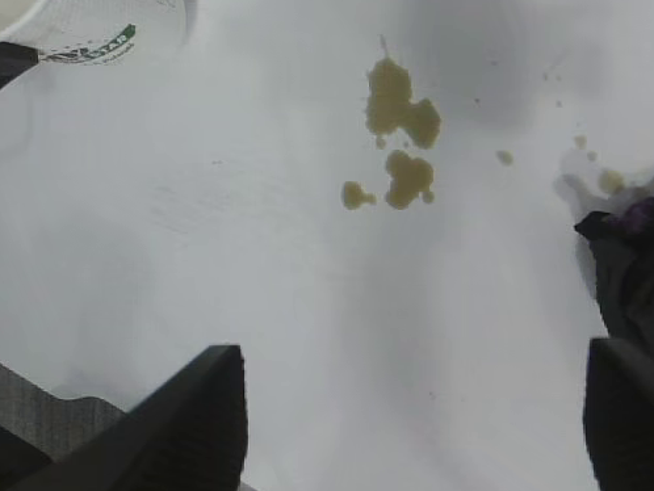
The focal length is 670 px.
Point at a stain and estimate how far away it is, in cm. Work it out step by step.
Pixel: (411, 173)
Opposite edges: (409, 155), (409, 205)
Size in pixels = 205 - 155 = 50 px
Physical size: about 2.7 cm
Distance from the camera = focal length * physical size / size in pixels = 670 * 2.7 / 50 = 36.2 cm
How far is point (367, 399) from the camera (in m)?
0.392
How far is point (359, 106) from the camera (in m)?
0.362
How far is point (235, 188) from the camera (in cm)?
40.9
